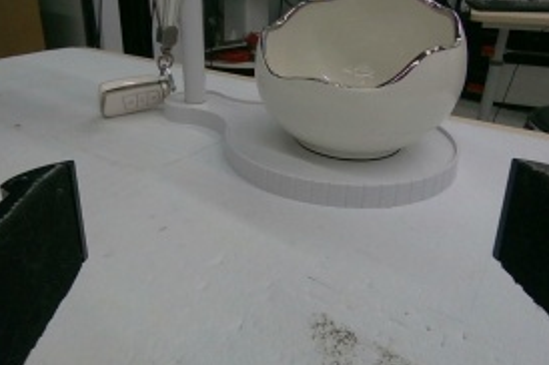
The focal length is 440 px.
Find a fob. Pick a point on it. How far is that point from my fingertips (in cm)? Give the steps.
Where the fingertips would meet: pixel (276, 185), depth: about 11.2 cm
Fob: pixel (135, 95), depth: about 40.6 cm
Ahead = object depth - fingertip depth = 40.6 - 11.2 = 29.4 cm
Right of the fingertips: about -10.8 cm
Down from the fingertips: about -6.7 cm
Distance = sqrt(ahead^2 + right^2 + down^2) = sqrt(29.4^2 + (-10.8)^2 + (-6.7)^2) = 32.0 cm
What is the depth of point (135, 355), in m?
0.158
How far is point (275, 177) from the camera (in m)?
0.267
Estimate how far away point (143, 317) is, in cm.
17.6
